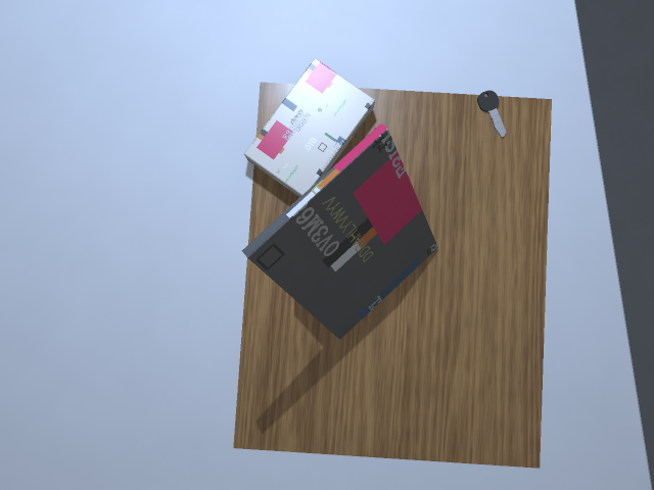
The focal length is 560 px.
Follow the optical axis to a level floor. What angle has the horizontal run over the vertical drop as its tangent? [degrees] ~4 degrees.
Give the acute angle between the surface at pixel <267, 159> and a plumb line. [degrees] ~90 degrees.
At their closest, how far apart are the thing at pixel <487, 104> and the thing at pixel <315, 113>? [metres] ~0.095 meters.
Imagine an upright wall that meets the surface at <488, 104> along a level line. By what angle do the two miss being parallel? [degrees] ~89 degrees.
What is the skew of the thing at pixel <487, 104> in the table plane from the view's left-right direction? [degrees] ~69 degrees.
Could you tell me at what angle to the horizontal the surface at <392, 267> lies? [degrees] ~60 degrees.
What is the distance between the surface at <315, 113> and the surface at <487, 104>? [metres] ~0.159 meters.
